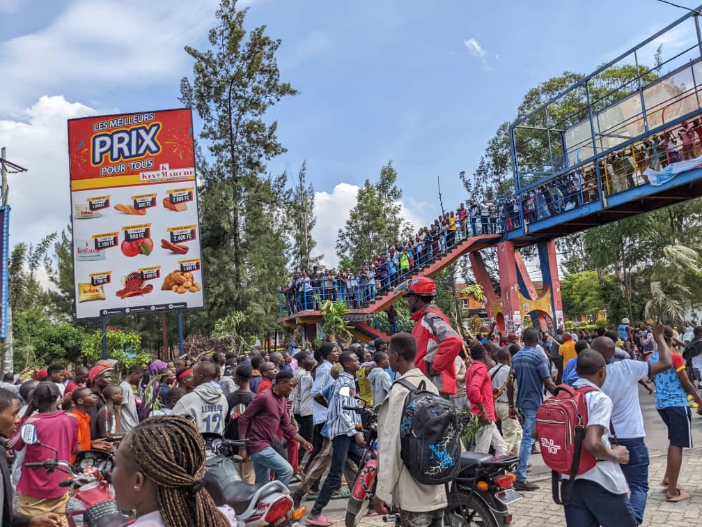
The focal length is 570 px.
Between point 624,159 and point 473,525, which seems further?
point 624,159

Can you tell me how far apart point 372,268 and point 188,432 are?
1960cm

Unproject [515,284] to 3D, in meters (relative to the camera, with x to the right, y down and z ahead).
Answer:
(5.52, 0.71, 18.98)

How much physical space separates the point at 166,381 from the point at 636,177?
1308 centimetres

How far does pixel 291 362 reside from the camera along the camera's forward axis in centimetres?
1108

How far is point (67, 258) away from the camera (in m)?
34.8

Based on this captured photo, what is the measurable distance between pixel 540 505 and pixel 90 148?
54.0ft

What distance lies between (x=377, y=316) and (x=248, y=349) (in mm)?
5278

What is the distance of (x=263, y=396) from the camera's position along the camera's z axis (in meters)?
5.52

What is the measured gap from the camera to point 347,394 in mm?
4562

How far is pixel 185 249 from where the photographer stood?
17.1m

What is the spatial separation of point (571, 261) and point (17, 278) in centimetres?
3337

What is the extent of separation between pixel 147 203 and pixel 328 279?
23.5 ft

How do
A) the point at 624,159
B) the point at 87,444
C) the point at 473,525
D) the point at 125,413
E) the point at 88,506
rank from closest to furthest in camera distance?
the point at 88,506
the point at 473,525
the point at 87,444
the point at 125,413
the point at 624,159

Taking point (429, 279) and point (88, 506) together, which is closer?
point (88, 506)

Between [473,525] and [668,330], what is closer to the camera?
[473,525]

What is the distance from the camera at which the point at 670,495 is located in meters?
5.53

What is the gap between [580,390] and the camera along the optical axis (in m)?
3.45

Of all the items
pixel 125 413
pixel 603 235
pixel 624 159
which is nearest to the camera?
pixel 125 413

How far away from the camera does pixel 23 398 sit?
7.60m

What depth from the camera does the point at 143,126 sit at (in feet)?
57.8

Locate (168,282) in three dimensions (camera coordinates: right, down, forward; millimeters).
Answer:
(-5478, 576, 17047)

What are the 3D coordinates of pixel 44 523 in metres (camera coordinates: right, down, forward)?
(-1.56, 1.33, 2.90)
